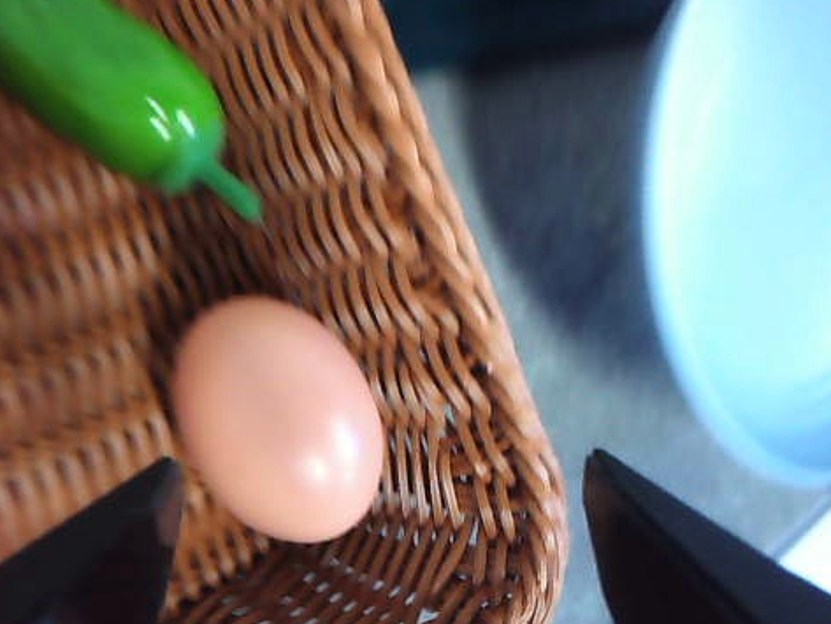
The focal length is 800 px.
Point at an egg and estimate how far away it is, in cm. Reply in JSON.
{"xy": [274, 419], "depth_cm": 17.6}
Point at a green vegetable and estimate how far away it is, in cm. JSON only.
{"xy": [37, 30], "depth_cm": 17.0}
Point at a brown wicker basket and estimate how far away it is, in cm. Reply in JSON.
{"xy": [410, 232], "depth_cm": 19.3}
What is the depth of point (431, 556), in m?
0.199
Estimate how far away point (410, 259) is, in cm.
19.4
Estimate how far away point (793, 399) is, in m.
0.324
